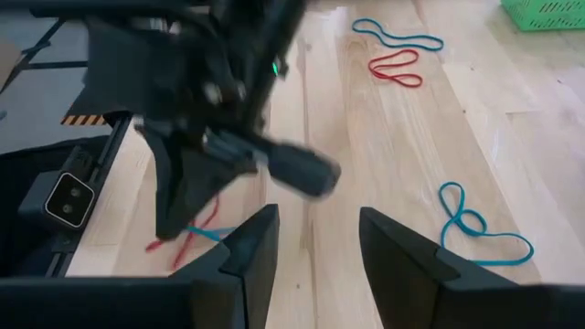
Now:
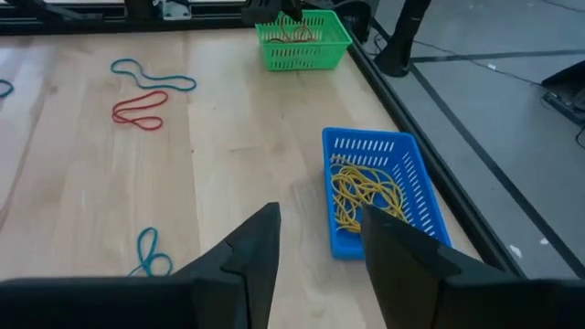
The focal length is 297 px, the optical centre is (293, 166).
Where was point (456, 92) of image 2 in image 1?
out of view
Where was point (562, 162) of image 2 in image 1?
out of view
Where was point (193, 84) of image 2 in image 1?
[440, 44]
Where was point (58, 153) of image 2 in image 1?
[333, 102]
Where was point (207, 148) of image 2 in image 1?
[479, 109]
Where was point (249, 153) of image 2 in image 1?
[530, 118]
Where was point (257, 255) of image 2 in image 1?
on the gripper
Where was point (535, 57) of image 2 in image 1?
out of view
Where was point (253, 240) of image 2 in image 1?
on the gripper
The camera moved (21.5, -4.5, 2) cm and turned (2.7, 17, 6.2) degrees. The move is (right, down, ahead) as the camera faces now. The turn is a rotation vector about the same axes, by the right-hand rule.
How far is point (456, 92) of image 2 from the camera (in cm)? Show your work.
In image 1: out of view, so can't triangulate
Depth by eye ≈ 197.8 cm
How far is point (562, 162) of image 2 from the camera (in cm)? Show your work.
In image 1: out of view, so can't triangulate
Depth by eye ≈ 166.6 cm
